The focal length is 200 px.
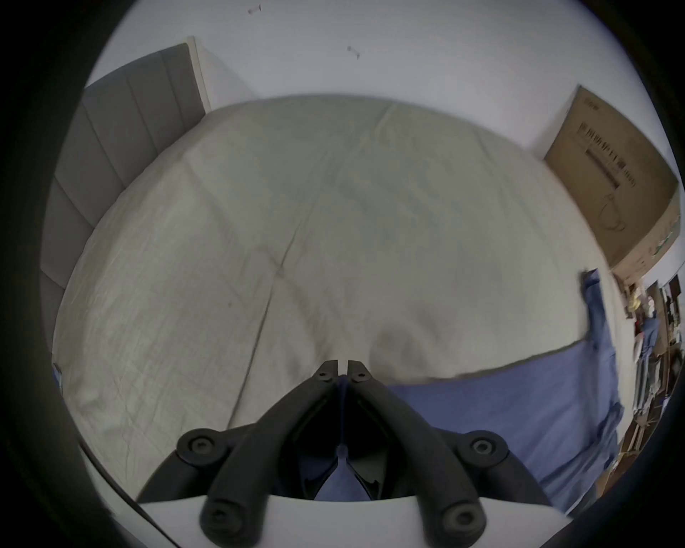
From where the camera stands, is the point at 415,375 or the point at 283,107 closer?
the point at 415,375

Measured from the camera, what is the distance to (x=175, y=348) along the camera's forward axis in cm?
14.2

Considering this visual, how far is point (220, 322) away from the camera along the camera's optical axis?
0.158 m

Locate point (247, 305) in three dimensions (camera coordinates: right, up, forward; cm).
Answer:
(-8.5, -2.8, 16.7)

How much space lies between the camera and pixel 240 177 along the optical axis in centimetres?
25.5

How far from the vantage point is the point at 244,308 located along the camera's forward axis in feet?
0.544

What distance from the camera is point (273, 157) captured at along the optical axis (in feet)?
0.922

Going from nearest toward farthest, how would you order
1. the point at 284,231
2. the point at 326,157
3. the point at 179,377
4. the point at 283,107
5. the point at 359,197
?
the point at 179,377, the point at 284,231, the point at 359,197, the point at 326,157, the point at 283,107

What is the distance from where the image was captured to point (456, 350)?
15.5cm

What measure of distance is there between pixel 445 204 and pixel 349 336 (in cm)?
21.3

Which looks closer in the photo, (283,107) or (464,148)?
(464,148)

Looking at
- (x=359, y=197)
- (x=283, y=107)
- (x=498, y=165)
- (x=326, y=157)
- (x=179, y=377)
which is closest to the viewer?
(x=179, y=377)

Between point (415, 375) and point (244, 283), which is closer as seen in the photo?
point (415, 375)

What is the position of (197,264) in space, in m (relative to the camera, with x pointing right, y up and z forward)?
(-0.159, 0.011, 0.184)

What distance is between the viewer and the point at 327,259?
7.56 inches

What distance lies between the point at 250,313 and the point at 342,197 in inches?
6.58

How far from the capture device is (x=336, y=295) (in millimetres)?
176

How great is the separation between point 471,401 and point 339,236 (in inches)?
8.05

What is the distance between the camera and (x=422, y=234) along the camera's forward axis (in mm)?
213

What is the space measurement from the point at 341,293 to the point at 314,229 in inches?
3.08

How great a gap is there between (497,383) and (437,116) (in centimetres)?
69.8

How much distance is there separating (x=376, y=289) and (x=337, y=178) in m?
0.165

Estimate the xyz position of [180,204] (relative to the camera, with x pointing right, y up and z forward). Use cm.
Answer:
(-24.9, 10.8, 23.2)
